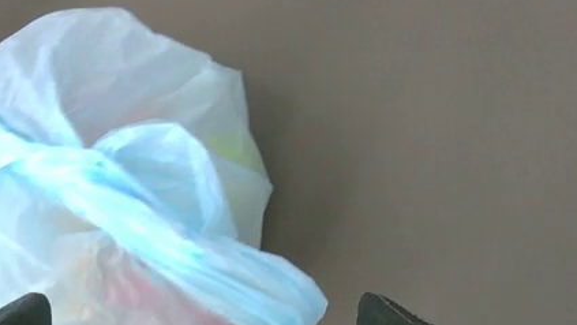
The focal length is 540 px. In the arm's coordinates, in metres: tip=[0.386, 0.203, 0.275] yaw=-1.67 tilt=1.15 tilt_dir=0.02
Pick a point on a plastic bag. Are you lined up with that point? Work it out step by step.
Plastic bag: pixel (100, 145)
Where the gripper would land, going straight down: (242, 321)
Error right in the image: about -0.062 m
Error up in the image: about 0.077 m
Image right, in the arm's axes = (cos(yaw), sin(yaw)) = (cos(-1.67), sin(-1.67)) = (-0.099, -0.995)
Image up, in the arm's axes = (-sin(yaw), cos(yaw)) = (0.995, -0.099)
Move = error right * image right + error up * image up = -0.062 * (-0.099, -0.995) + 0.077 * (0.995, -0.099) = (0.083, 0.054) m
Target = tip + move = (0.386, 0.203) + (0.083, 0.054) = (0.469, 0.257) m
Length of the move = sqrt(0.083^2 + 0.054^2) = 0.099 m
Lined up (within 0.02 m)? 0.099 >= 0.02, so no
